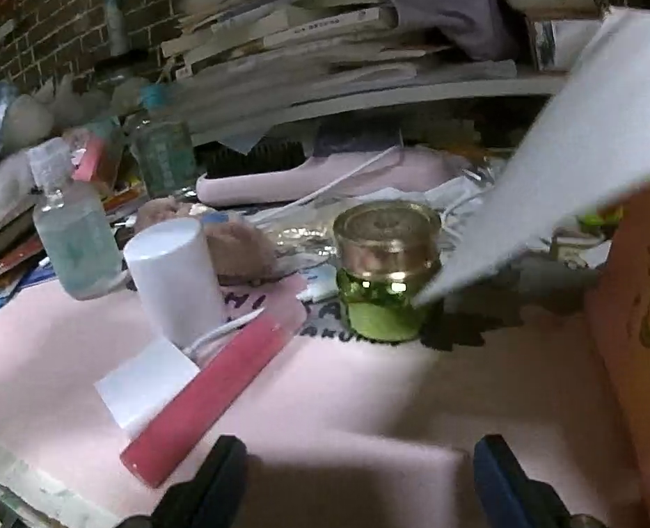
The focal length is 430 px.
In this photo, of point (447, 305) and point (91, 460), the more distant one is point (447, 305).
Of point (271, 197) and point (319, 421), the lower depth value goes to point (319, 421).
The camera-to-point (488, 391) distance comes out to 147 mm.
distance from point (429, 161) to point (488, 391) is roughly 194 mm
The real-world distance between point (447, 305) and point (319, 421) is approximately 87 mm.
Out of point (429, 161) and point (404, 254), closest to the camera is point (404, 254).
